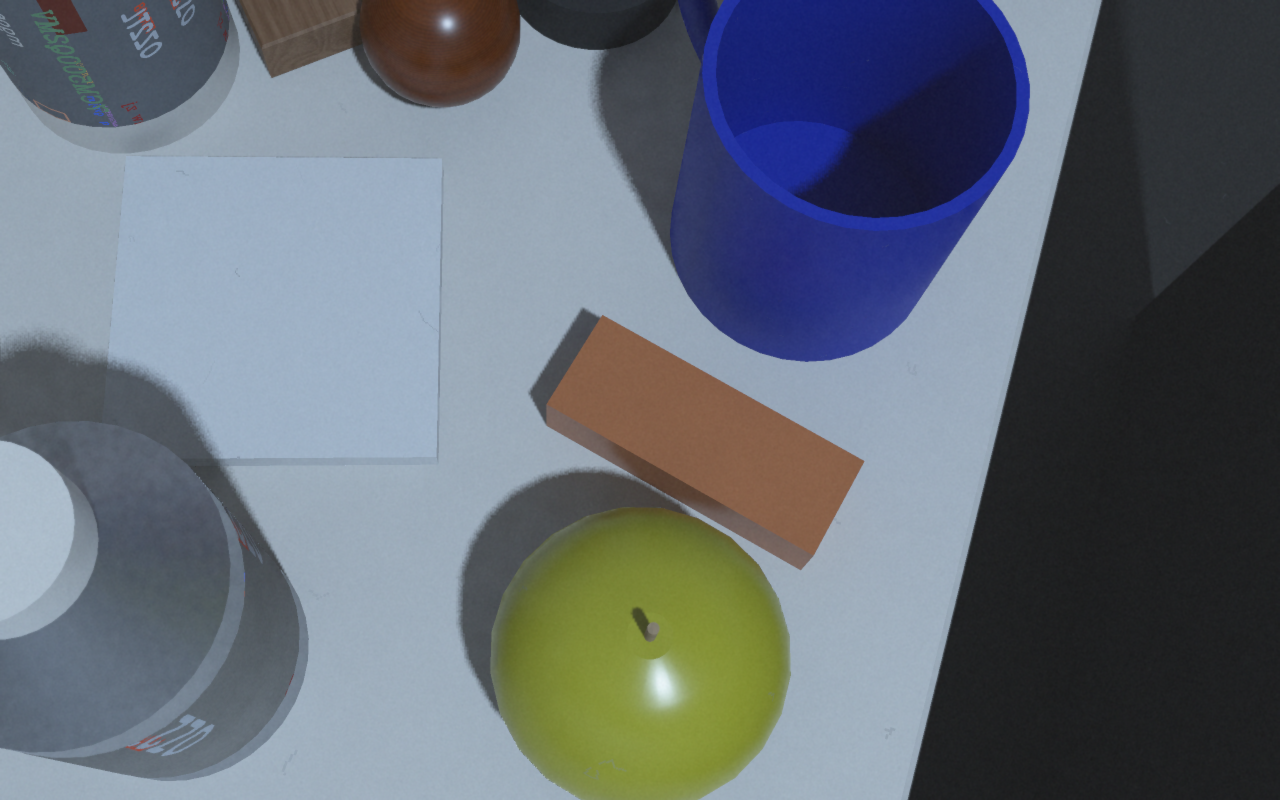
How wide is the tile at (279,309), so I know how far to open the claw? The span of the tile at (279,309) from edge to edge is 8 centimetres.
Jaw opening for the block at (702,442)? The real-world width of the block at (702,442) is close to 3 centimetres.
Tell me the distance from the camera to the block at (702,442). Looking through the camera, the block at (702,442) is about 36 centimetres away.
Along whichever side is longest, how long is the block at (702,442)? In the real world, the longest dimension of the block at (702,442) is about 8 centimetres.
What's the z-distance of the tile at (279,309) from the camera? The z-distance from the camera to the tile at (279,309) is 38 centimetres.
